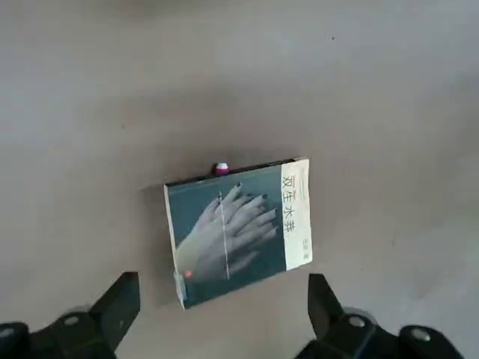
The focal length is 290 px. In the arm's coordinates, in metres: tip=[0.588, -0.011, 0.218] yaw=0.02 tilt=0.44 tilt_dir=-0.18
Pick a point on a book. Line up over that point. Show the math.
Book: pixel (236, 230)
Going straight down, the gripper lands at: (164, 196)
Offset right in the image ≈ 0.090 m
Offset up in the image ≈ -0.058 m
Image right, in the arm's axes = (cos(yaw), sin(yaw)) = (cos(0.02), sin(0.02)) = (1.000, 0.020)
Image up, in the arm's axes = (-sin(yaw), cos(yaw)) = (-0.020, 1.000)
Move = offset right * image right + offset up * image up = 0.090 * (1.000, 0.020) + (-0.058) * (-0.020, 1.000) = (0.091, -0.056) m
Goal = tip + move = (0.588, -0.011) + (0.091, -0.056) = (0.679, -0.067) m
Distance to move = sqrt(0.091^2 + (-0.056)^2) = 0.107 m
Lined up already (within 0.02 m)? 0.107 >= 0.02, so no
